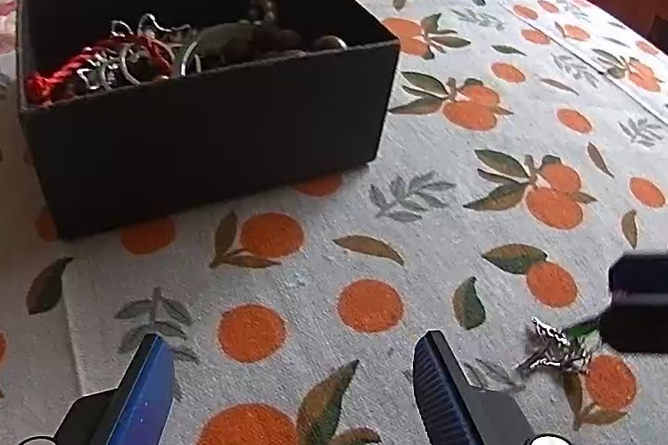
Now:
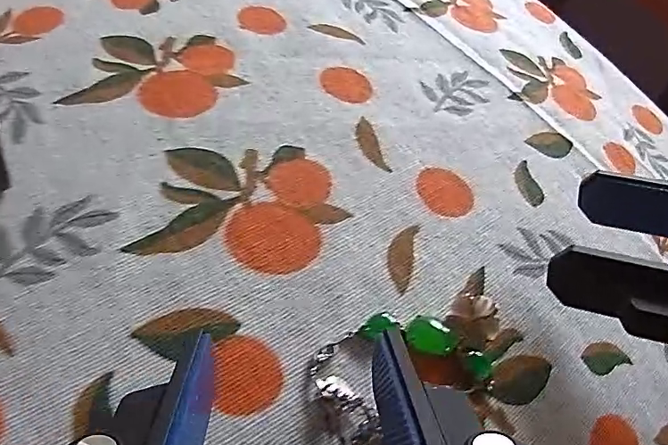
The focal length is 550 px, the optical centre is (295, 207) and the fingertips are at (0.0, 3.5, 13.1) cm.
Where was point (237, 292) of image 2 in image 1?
[541, 237]
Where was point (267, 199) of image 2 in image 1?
[545, 185]
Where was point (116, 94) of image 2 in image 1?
[428, 111]
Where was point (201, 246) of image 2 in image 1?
[513, 208]
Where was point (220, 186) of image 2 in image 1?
[515, 175]
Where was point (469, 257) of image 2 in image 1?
out of view
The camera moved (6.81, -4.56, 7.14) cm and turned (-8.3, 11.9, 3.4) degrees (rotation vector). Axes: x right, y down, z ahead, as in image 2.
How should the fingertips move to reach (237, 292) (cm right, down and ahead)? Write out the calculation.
Same point in image 1: (541, 237)
Lens distortion: too large to triangulate
Depth by eye ≈ 14.4 cm
Right of the camera = (x - centre x) * depth / focal length = (237 - 295) * 14.4 / 550 = -1.5 cm
Down from the camera = (y - centre y) * depth / focal length = (292 - 207) * 14.4 / 550 = 2.2 cm
From the fingertips = (right, down, depth) - fingertips = (-1.5, 2.2, 14.4) - (0.0, 3.5, 13.1) = (-1.5, -1.3, 1.3) cm
Would closing now pinch that exact spot? no
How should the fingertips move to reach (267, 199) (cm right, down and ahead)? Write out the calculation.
Same point in image 1: (545, 185)
Lens distortion: too large to triangulate
Depth by eye ≈ 16.4 cm
Right of the camera = (x - centre x) * depth / focal length = (267 - 295) * 16.4 / 550 = -0.8 cm
Down from the camera = (y - centre y) * depth / focal length = (199 - 207) * 16.4 / 550 = -0.2 cm
From the fingertips = (right, down, depth) - fingertips = (-0.8, -0.2, 16.4) - (0.0, 3.5, 13.1) = (-0.8, -3.7, 3.3) cm
Would closing now pinch that exact spot? no
